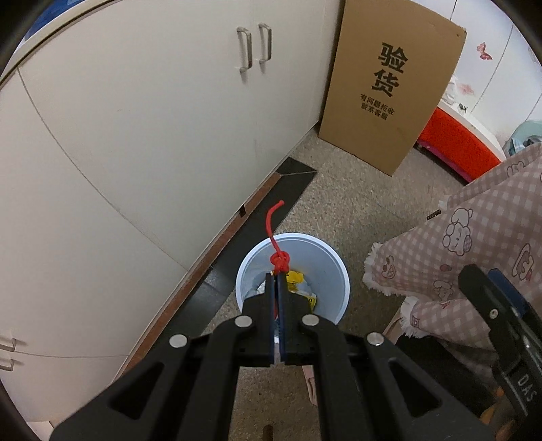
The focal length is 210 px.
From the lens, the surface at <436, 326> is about 0.222 m away.
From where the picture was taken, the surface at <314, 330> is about 0.070 m away.
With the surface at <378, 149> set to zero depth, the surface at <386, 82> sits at -0.282 m.
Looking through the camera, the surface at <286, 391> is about 0.519 m away.
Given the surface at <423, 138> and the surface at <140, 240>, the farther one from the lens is the surface at <423, 138>.
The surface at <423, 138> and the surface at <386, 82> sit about 0.590 m from each other.
